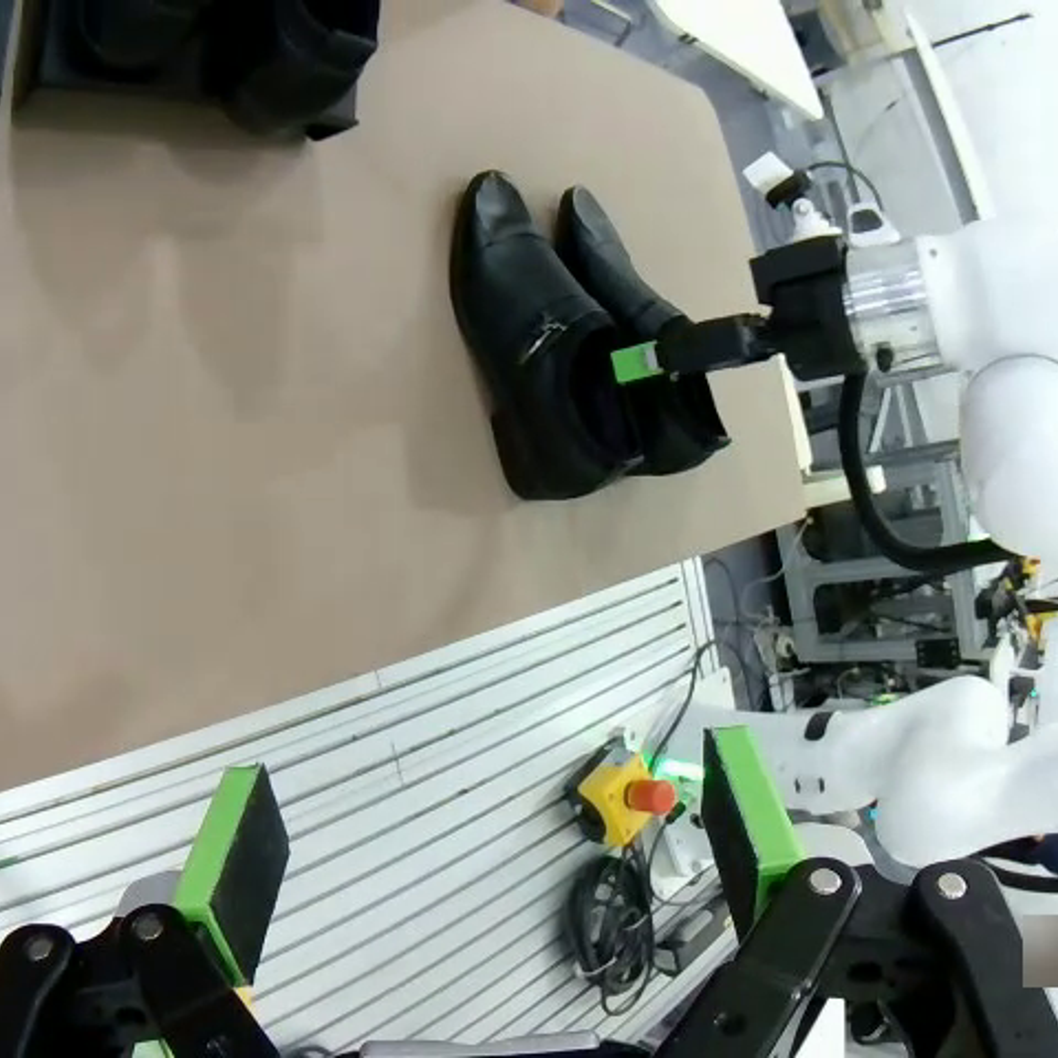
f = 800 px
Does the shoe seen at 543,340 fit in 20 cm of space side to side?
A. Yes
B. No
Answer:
A
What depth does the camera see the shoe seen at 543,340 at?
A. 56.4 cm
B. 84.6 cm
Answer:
A
